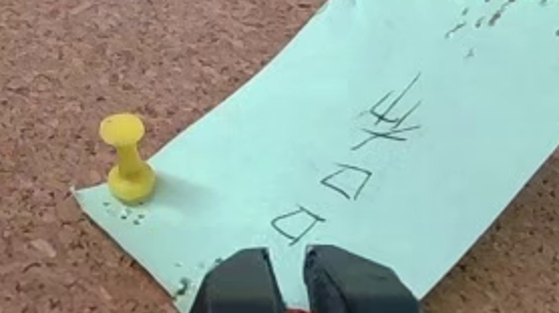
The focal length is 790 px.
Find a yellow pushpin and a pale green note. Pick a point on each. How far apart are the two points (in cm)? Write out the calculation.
Yellow pushpin: pixel (131, 181), depth ≈ 12.4 cm
Pale green note: pixel (395, 127), depth ≈ 12.4 cm
Offset in the image plane ≈ 4.2 cm
Depth offset = 12.4 - 12.4 = 0.0 cm
Straight-line distance = √(offset in the image plane² + depth offset²) = √(4.2² + 0.0²) = 4.2 cm
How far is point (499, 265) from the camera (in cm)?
12.0
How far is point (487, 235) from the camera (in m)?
0.12
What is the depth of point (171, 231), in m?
0.12
